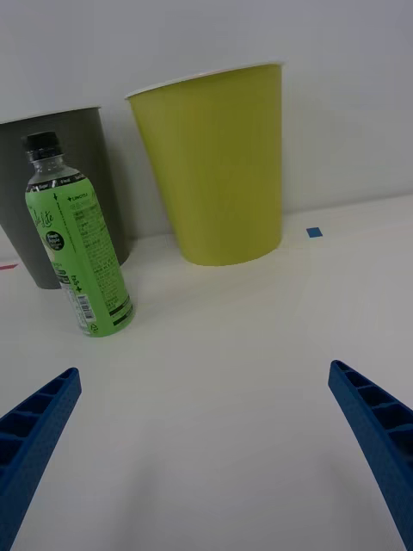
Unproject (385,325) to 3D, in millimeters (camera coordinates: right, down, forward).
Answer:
(161, 44, 301)

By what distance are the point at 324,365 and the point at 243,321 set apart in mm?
97

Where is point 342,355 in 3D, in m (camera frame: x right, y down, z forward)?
(0.113, 0.065, 0.279)

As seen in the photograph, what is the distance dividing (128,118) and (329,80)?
0.321 metres

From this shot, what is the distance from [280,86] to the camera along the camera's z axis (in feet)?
1.343

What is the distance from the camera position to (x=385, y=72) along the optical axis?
503 millimetres

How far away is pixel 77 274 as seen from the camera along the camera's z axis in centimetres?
33.2

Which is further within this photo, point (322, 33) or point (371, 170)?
point (371, 170)

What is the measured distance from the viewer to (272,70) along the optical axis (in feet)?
1.228

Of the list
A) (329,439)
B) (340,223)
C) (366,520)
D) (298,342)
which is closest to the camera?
(366,520)

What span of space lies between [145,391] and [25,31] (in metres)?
0.552

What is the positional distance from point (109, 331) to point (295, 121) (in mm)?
435

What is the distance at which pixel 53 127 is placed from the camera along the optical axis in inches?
16.02

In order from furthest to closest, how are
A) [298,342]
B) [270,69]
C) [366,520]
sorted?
[270,69]
[298,342]
[366,520]

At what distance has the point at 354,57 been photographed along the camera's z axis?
496 mm

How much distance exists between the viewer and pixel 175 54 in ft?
1.655

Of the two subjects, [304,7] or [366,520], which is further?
[304,7]

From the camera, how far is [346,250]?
17.43 inches

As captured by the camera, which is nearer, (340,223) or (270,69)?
(270,69)

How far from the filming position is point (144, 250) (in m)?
0.589

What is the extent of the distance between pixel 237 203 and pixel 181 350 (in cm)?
20.5

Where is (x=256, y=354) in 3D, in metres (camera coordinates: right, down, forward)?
(0.046, 0.069, 0.299)

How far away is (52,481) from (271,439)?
15.0 centimetres
